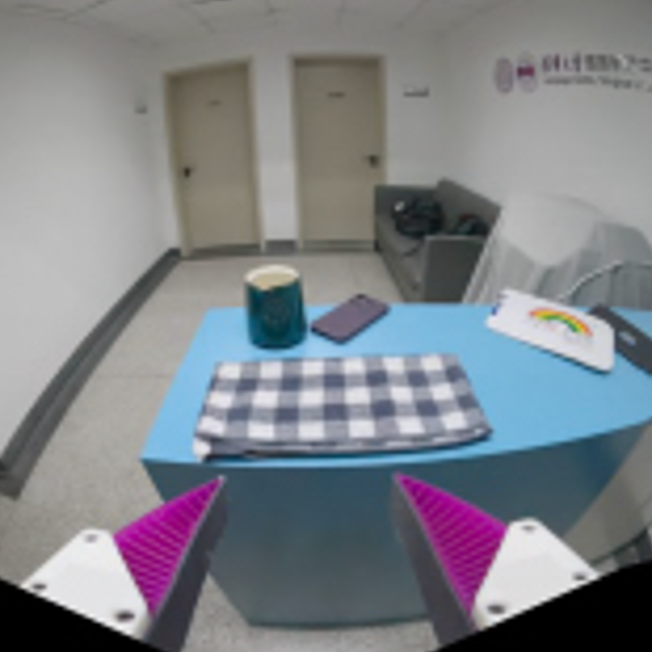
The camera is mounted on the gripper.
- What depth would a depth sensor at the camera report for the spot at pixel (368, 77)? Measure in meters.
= 3.23
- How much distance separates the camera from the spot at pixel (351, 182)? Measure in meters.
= 3.79
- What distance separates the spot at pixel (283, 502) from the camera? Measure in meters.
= 0.46
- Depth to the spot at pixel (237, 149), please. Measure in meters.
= 3.55
